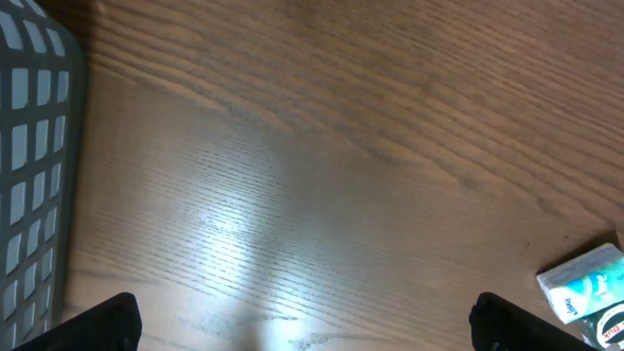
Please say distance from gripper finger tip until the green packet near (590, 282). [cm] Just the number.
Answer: 36.3
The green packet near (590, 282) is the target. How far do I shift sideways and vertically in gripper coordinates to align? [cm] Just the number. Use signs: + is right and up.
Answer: [27.6, -14.8]
